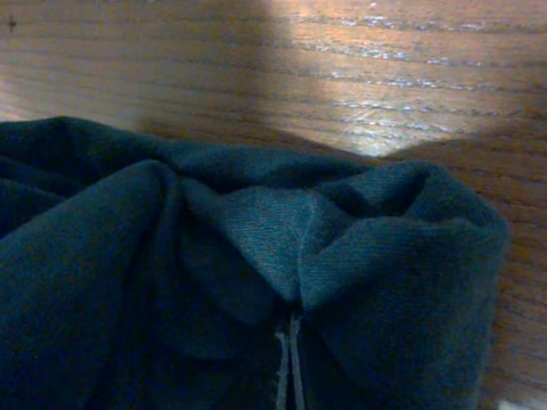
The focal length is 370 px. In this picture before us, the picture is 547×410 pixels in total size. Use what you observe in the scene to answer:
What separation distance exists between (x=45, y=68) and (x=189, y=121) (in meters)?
0.07

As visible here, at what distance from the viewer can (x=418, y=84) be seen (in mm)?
75

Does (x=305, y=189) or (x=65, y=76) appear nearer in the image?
(x=305, y=189)

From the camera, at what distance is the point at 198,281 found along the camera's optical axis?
97 millimetres

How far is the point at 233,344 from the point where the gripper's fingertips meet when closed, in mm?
15

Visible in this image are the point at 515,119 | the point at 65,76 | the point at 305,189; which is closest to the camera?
the point at 515,119

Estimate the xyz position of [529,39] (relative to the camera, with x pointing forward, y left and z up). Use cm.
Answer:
(6.4, -4.6, 3.0)

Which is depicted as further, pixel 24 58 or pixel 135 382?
pixel 24 58

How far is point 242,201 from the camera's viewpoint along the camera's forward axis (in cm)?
9.2

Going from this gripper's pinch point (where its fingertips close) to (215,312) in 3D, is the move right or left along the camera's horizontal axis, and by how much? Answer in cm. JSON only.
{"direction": "left", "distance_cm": 1.9}

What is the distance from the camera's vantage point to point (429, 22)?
7.2cm

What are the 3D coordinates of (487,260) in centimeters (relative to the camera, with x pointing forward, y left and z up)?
(6.6, -4.0, -1.0)

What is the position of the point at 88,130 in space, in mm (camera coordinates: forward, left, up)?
(116, 57, 23)

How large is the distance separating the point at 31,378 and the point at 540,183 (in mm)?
104

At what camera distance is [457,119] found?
0.238 ft

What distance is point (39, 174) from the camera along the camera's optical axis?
11.5 cm

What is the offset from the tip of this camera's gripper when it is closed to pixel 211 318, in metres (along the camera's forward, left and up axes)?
(0.003, 0.020, 0.005)

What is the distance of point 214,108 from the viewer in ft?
0.34

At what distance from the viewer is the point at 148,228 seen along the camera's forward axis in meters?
0.10

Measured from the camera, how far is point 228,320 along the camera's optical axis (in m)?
0.10

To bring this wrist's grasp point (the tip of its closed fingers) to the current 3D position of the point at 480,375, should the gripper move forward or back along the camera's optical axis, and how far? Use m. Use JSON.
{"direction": "back", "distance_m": 0.018}

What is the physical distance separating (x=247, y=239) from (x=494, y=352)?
0.06 metres

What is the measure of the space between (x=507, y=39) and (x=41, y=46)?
5.84 inches

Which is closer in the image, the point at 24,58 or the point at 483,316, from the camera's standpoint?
the point at 483,316

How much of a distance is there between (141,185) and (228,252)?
0.03 metres

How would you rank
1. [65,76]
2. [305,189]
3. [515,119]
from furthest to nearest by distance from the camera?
[65,76]
[305,189]
[515,119]
